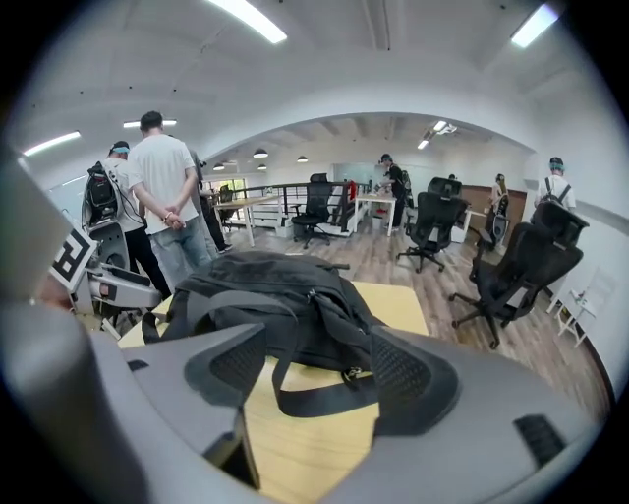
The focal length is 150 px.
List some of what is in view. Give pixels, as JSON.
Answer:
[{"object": "table", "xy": [294, 452]}, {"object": "backpack", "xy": [264, 305]}]

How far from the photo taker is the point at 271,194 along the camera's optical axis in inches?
119.09

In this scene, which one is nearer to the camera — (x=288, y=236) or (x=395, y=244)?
(x=395, y=244)

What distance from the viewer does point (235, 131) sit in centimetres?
287.0

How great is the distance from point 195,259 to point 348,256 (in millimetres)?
1943

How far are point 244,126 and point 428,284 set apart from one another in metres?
4.774

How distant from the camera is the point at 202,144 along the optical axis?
11.154ft

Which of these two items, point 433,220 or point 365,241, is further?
point 365,241

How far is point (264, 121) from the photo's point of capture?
252.9 cm

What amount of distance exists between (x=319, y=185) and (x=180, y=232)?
7.451 feet

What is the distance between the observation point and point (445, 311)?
111.8cm

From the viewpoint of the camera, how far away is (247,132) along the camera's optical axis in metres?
2.788

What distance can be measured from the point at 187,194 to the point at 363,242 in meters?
2.636

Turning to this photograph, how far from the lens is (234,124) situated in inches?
109.44

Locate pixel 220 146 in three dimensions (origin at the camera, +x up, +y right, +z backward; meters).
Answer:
(2.999, -2.676, -3.215)

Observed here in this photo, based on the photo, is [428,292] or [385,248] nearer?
[428,292]

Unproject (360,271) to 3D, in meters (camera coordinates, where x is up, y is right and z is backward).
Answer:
(-0.239, 0.575, -1.869)

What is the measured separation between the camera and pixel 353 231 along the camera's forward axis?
3269mm
